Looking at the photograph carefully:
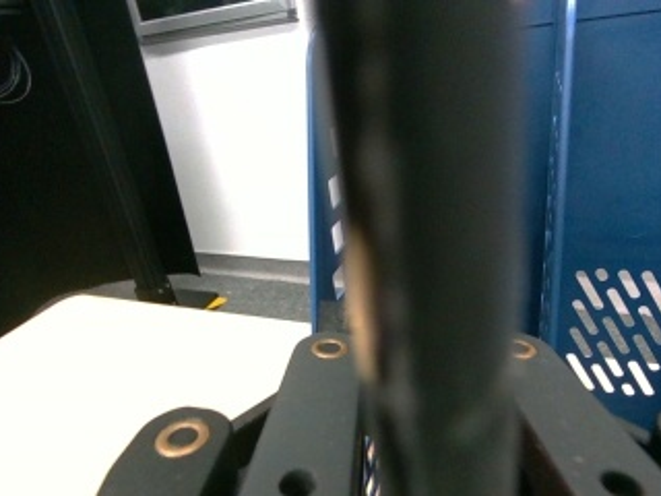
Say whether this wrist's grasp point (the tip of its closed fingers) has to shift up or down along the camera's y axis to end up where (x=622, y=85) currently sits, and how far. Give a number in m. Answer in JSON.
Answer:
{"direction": "up", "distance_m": 0.079}

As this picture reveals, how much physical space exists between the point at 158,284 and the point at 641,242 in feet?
5.237

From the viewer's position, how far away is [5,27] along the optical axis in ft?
4.306

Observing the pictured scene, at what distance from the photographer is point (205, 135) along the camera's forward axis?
1.657m

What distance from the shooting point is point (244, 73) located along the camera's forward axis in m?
1.484

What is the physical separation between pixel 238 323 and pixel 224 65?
4.089 ft

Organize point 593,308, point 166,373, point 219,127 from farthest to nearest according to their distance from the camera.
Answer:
1. point 219,127
2. point 166,373
3. point 593,308

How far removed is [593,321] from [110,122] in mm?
1500

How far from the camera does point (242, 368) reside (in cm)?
42.2

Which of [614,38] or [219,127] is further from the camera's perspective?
[219,127]

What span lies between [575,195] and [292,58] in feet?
4.365

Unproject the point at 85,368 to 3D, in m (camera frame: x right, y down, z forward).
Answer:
(-0.243, 0.120, 0.459)

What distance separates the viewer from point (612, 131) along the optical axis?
0.201 m

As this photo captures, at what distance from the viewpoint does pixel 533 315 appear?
0.237 m

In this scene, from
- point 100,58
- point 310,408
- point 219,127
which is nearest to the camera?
point 310,408

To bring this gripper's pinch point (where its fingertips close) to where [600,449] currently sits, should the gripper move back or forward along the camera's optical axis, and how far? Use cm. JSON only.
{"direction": "back", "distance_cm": 5.9}

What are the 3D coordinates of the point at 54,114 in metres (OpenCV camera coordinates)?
(-0.855, -0.415, 1.438)

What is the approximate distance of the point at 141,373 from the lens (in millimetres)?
438

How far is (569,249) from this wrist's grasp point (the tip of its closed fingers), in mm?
166

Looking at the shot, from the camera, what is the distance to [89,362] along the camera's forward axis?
467 millimetres

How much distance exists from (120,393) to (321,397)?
1.358 feet

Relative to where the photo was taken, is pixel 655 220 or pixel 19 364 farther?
pixel 19 364

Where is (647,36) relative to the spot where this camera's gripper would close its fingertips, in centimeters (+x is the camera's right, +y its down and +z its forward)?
(11.9, -9.6, 6.9)

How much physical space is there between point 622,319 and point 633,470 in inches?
9.03

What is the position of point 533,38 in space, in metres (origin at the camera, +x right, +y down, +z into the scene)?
(0.093, -0.096, 0.198)

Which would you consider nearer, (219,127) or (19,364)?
(19,364)

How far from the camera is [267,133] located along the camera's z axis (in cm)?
156.0
